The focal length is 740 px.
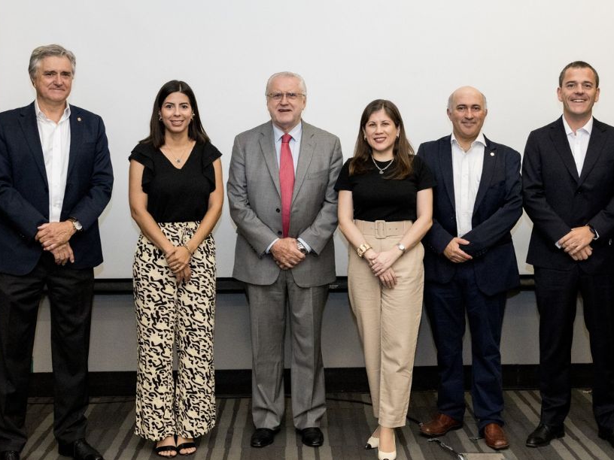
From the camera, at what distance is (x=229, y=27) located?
4.13 m

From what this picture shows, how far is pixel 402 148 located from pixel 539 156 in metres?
0.66

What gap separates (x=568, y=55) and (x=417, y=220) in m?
1.62

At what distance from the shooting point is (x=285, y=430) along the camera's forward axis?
363 cm

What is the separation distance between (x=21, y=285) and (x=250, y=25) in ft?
6.15

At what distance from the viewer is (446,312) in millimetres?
3452

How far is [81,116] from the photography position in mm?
3328

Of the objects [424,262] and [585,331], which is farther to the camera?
[585,331]

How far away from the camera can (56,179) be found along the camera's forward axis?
3.27 m

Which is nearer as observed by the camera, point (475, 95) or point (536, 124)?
point (475, 95)

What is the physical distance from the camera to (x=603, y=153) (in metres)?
3.29

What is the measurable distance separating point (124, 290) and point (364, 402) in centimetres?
147

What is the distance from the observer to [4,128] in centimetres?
323

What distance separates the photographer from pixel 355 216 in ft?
10.9

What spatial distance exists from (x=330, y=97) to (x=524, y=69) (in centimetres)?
111

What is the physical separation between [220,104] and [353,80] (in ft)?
2.47

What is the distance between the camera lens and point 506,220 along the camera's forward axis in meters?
3.32

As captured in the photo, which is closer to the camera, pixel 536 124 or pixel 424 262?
pixel 424 262

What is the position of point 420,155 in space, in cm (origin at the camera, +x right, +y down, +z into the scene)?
(54, -35, 352)

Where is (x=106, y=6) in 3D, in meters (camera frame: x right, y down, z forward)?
(-1.09, -1.22, 4.11)

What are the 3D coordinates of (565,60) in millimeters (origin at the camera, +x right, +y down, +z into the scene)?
(1463, -961, 4136)
